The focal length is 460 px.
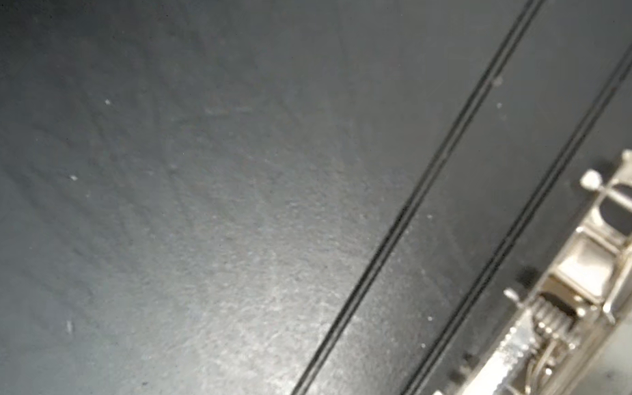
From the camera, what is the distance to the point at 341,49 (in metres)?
0.095

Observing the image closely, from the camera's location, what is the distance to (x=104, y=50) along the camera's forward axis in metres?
0.112

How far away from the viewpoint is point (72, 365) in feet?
0.388

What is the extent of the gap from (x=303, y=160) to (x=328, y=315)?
3.1 cm

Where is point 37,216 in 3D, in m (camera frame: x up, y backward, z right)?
(-0.005, -0.119, -0.062)

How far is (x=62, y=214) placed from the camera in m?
0.117

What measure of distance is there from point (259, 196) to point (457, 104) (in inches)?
1.74

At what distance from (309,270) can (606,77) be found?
2.65 inches

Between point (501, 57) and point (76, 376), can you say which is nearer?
point (501, 57)

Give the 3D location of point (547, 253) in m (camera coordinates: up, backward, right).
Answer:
(-0.010, -0.082, 0.045)

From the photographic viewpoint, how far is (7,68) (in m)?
0.120

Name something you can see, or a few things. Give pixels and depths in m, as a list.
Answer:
- metal clip (587, 359): 0.077 m

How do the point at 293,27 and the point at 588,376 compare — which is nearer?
the point at 588,376

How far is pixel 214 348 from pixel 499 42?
0.085 m

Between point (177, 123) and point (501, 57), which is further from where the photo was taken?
point (177, 123)

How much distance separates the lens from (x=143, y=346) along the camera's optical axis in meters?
0.112

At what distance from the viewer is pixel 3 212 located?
12.2 cm

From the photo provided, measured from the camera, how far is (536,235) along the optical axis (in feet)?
0.272
